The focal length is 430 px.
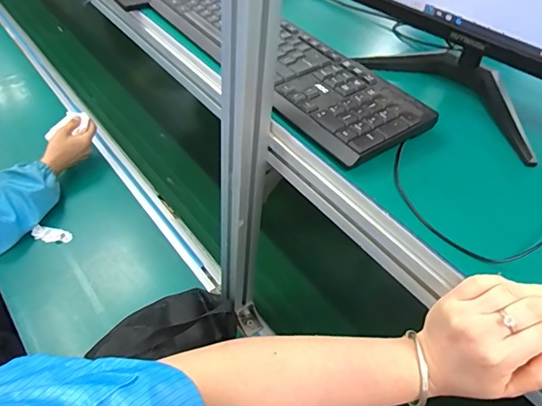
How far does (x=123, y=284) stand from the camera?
2.610 ft

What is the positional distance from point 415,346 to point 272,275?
0.446 meters

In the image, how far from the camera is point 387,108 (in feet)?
1.556

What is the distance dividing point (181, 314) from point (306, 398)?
425 millimetres

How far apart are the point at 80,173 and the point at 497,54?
84.1 centimetres

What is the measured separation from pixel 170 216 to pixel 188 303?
0.222 metres

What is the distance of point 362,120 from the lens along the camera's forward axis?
458 millimetres

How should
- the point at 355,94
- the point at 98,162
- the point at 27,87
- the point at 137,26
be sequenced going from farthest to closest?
the point at 27,87 > the point at 98,162 > the point at 137,26 > the point at 355,94

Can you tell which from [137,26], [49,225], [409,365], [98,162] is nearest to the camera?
[409,365]

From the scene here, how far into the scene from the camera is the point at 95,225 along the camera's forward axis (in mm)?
886

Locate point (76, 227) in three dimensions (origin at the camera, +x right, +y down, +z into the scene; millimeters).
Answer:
(-390, 48, 870)

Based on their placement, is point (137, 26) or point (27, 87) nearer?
point (137, 26)

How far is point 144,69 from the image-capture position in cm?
145.2

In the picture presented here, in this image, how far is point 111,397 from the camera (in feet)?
0.974

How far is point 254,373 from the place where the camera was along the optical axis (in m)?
0.360

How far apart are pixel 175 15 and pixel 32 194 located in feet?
1.465

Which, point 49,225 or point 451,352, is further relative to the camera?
point 49,225

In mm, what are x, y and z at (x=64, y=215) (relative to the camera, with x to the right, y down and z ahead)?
(-419, 25, 879)

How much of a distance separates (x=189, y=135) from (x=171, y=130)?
0.071 meters

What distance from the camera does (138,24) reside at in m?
0.654

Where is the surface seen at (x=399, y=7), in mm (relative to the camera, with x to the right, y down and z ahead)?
(164, -249, 551)

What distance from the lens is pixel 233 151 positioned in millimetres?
506

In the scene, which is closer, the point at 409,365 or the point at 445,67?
the point at 409,365
